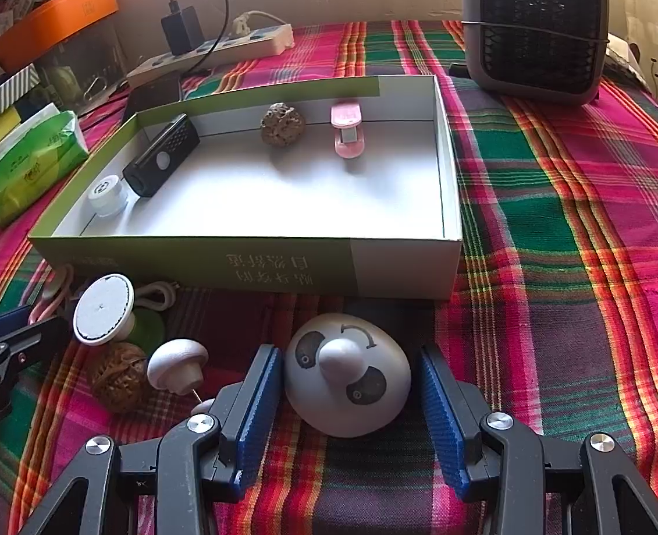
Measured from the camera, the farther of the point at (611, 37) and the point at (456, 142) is the point at (611, 37).
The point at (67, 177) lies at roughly 0.29 m from the camera.
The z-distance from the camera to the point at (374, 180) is 0.19 m.
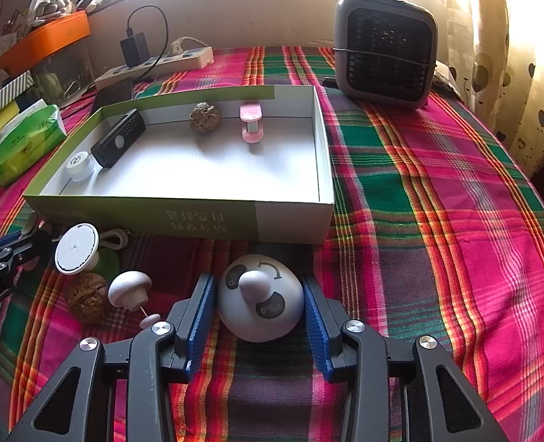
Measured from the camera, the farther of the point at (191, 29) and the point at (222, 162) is the point at (191, 29).
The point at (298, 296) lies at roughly 0.11 m from the camera.
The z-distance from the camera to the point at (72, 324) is 0.11 m.
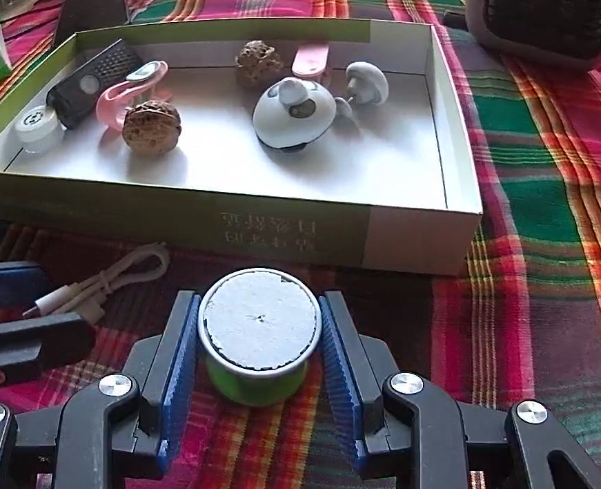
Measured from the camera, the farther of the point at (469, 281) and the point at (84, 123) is the point at (84, 123).
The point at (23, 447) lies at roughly 0.06 m from the camera.
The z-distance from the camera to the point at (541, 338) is 0.14 m.
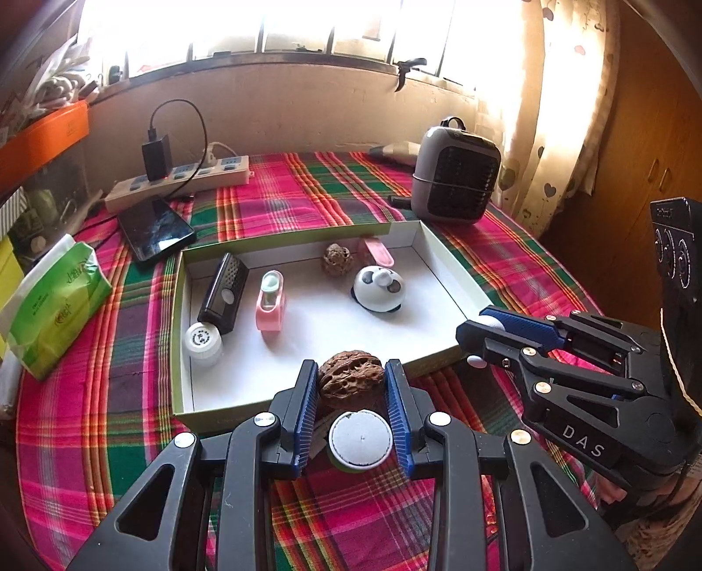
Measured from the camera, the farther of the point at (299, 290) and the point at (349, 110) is the point at (349, 110).
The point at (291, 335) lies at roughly 0.20 m from the camera.
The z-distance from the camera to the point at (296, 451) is 0.07 m.
